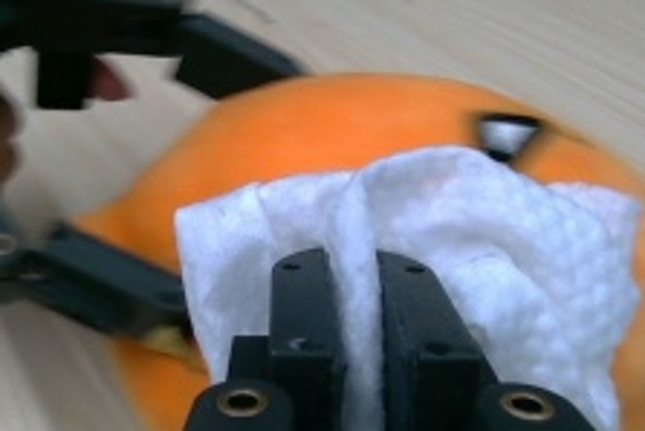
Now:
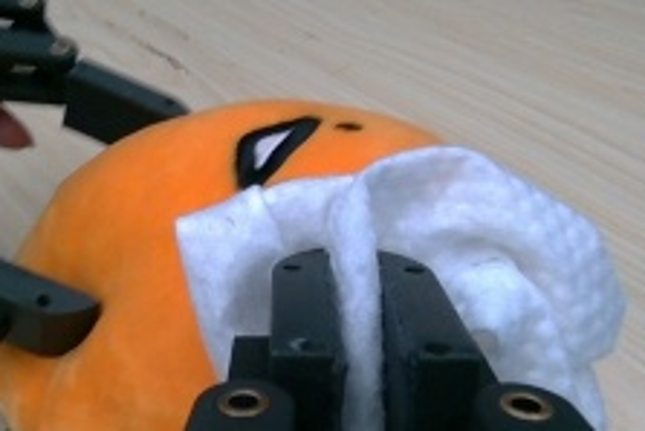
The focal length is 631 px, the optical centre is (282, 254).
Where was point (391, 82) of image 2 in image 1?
[491, 54]
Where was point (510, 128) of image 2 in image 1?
[617, 112]
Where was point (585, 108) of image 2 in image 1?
out of view
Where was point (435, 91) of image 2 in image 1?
[537, 66]
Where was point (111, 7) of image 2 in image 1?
out of view
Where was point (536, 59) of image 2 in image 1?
out of view
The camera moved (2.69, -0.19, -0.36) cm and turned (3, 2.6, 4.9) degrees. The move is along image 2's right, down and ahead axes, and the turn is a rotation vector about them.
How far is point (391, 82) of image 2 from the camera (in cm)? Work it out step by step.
Same point in image 1: (491, 54)
Lens distortion: small
Corrected for the turn = (491, 54) rotated by (-3, -2.6, -4.9) degrees = (441, 77)
Disparity in x = 441 − 391 = 50 px
Pixels from centre = 441 − 282 = 159 px
Depth = (focal length × move right − pixels from centre × move ahead) ÷ disparity = (631 × 2.69 − 159 × (-0.36)) ÷ 50 = (1697.39 − (-57.24)) ÷ 50 = 1754.63 ÷ 50 = 35.1 cm
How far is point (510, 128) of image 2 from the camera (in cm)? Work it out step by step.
Same point in image 1: (617, 112)
Lens distortion: small
Corrected for the turn = (617, 112) rotated by (-3, -2.6, -4.9) degrees = (566, 123)
Disparity in x = 566 − 510 = 56 px
Pixels from centre = 566 − 282 = 284 px
Depth = (focal length × move right − pixels from centre × move ahead) ÷ disparity = (631 × 2.69 − 284 × (-0.36)) ÷ 56 = (1697.39 − (-102.24)) ÷ 56 = 1799.63 ÷ 56 = 32.1 cm
